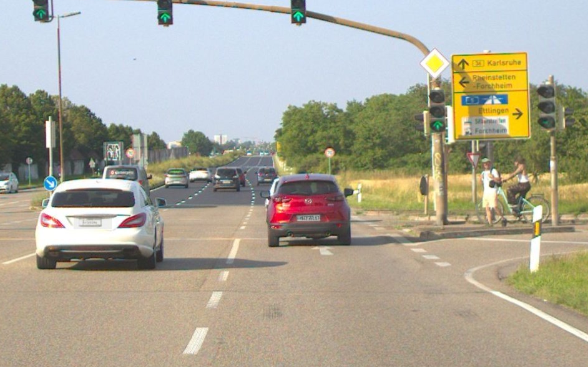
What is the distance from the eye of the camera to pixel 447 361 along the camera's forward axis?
1687 cm

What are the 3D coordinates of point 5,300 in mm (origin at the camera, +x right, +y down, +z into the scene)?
(-3297, 1334, 24321)

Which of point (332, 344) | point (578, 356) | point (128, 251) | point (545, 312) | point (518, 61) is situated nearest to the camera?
point (578, 356)

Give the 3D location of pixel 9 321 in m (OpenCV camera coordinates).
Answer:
(-2.83, 1.36, 21.22)

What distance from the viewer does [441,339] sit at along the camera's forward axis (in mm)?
18776

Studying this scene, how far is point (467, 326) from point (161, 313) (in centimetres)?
372

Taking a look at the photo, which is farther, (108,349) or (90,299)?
(90,299)

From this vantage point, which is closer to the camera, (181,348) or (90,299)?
(181,348)

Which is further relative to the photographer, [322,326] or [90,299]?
[90,299]

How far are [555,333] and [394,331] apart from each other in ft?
4.75

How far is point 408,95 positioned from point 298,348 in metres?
38.0

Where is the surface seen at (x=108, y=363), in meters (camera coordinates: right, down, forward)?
(-1.46, 1.40, 16.74)

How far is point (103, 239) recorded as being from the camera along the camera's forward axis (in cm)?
3192

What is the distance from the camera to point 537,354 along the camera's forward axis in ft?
56.9

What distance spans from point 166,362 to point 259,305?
684cm

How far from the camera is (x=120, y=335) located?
19.3m

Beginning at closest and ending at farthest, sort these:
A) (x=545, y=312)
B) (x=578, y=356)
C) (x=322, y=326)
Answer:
1. (x=578, y=356)
2. (x=322, y=326)
3. (x=545, y=312)

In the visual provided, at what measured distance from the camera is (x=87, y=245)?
31928mm

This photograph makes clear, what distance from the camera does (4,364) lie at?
16638mm

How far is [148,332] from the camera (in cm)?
1971

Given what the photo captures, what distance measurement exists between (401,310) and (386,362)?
5790mm

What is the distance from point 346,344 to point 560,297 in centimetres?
664

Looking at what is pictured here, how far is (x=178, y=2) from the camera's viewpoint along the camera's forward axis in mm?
55189
